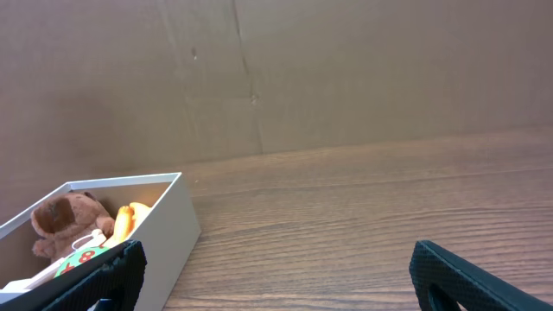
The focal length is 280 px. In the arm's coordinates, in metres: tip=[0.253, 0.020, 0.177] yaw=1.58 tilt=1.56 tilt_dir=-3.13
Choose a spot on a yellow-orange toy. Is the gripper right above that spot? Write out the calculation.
Yellow-orange toy: pixel (133, 212)
Going straight down, the gripper lands: below the image
Offset right in the image ~ -0.214 m
Offset up in the image ~ 0.236 m
Image right, in the arm's axes = (cos(yaw), sin(yaw)) = (cos(1.58), sin(1.58)) = (-0.009, 1.000)
Image up, in the arm's axes = (-sin(yaw), cos(yaw)) = (-1.000, -0.009)
Move = offset right * image right + offset up * image up = -0.214 * (-0.009, 1.000) + 0.236 * (-1.000, -0.009) = (-0.234, -0.216) m
Target = tip + move = (0.253, 0.020) + (-0.234, -0.216) = (0.019, -0.196) m
Length of the move = sqrt((-0.234)**2 + (-0.216)**2) = 0.318 m
Lined up (within 0.02 m)? 0.318 >= 0.02, so no
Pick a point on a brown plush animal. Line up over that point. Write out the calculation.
Brown plush animal: pixel (72, 214)
Going straight down, the gripper lands: below the image
Offset right in the image ~ -0.271 m
Offset up in the image ~ 0.208 m
Image right, in the arm's axes = (cos(yaw), sin(yaw)) = (cos(1.58), sin(1.58)) = (-0.009, 1.000)
Image up, in the arm's axes = (-sin(yaw), cos(yaw)) = (-1.000, -0.009)
Move = offset right * image right + offset up * image up = -0.271 * (-0.009, 1.000) + 0.208 * (-1.000, -0.009) = (-0.206, -0.273) m
Target = tip + move = (0.253, 0.020) + (-0.206, -0.273) = (0.047, -0.253) m
Length of the move = sqrt((-0.206)**2 + (-0.273)**2) = 0.342 m
Already lined up (within 0.02 m)? 0.342 >= 0.02, so no
